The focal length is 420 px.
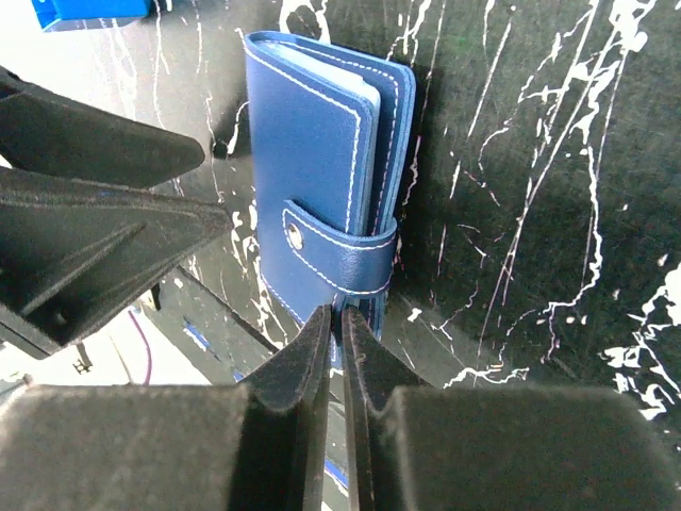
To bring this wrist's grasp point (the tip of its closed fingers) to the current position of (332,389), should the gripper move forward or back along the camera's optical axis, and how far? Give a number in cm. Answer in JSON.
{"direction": "back", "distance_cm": 5.1}

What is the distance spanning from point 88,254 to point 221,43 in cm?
10.1

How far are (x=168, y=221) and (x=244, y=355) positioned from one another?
0.18 metres

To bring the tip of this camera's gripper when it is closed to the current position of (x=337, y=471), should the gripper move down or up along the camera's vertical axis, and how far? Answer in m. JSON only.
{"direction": "down", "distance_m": 0.123}

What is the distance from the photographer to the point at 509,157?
0.11m

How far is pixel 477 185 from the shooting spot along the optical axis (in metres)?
0.12

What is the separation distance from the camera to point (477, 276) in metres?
0.14

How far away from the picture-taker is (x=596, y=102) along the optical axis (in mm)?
93

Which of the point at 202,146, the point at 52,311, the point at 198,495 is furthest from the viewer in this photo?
the point at 202,146

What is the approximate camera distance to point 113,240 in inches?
5.89

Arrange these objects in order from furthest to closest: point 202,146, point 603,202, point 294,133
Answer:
point 202,146, point 294,133, point 603,202

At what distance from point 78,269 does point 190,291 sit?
0.19m

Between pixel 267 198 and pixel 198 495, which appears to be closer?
pixel 198 495

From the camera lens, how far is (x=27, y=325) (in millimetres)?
139

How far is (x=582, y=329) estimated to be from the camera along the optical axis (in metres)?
0.12

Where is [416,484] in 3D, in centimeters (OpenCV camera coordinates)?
(0.5, 1.6, 2.9)

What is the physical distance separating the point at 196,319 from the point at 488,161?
0.30m

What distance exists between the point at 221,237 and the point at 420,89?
6.46 inches

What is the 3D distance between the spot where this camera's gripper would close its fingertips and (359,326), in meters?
0.03

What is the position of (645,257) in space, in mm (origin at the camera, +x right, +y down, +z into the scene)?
(73, -1, 99)

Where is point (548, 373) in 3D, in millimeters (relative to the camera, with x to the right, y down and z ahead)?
(66, 36, 132)

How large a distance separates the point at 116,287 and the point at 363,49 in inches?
5.01

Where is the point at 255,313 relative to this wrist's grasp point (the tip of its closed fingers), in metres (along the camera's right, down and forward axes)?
(-0.052, 0.014, 0.113)

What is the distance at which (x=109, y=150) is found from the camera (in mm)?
195

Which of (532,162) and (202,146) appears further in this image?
(202,146)

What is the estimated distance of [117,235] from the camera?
0.15 meters

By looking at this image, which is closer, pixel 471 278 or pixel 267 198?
pixel 471 278
